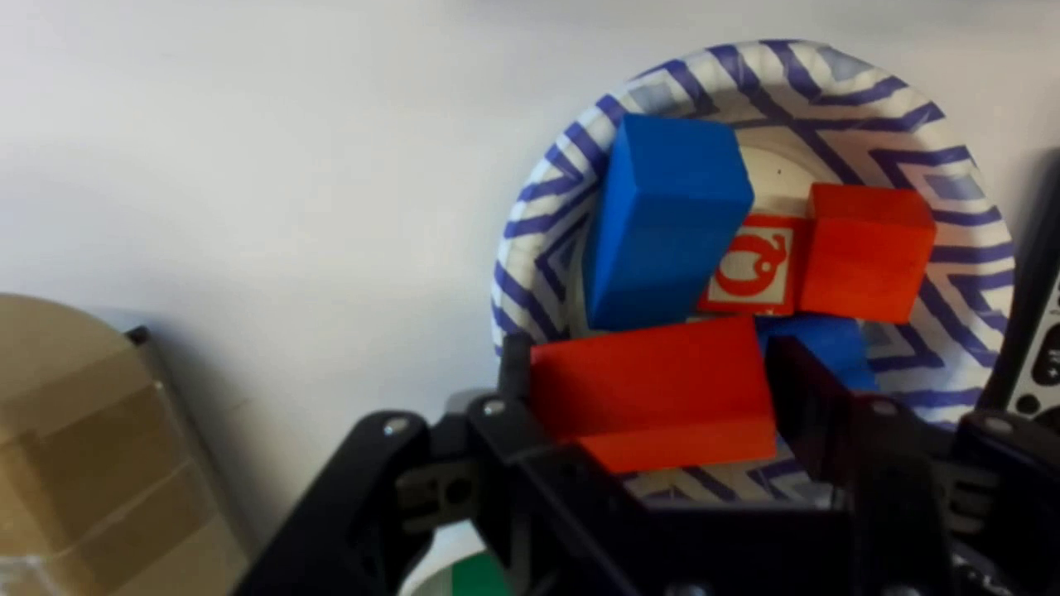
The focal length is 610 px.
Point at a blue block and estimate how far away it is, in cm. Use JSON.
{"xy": [679, 195], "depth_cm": 15.2}
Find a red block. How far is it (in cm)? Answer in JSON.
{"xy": [652, 394], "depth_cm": 15.5}
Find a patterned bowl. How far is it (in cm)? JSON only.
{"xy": [833, 122], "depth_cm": 18.1}
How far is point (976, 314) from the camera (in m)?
0.185
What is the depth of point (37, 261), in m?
0.211
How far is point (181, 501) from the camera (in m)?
0.187
